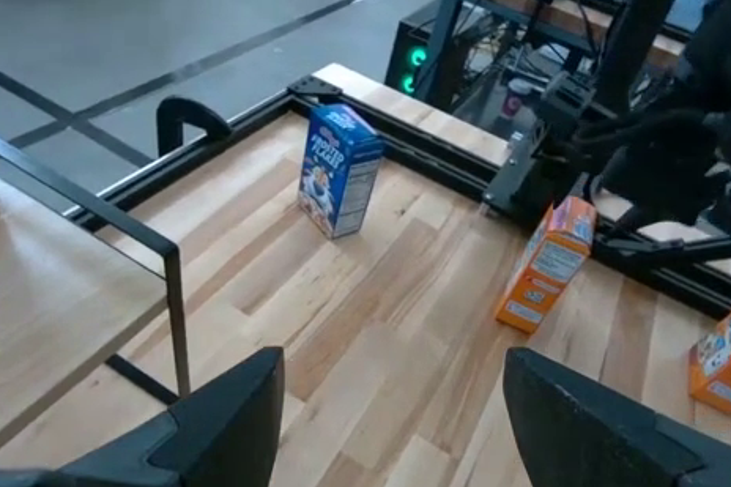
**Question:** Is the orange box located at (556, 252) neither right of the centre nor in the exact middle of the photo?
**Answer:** no

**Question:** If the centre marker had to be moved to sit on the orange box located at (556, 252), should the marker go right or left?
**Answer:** right

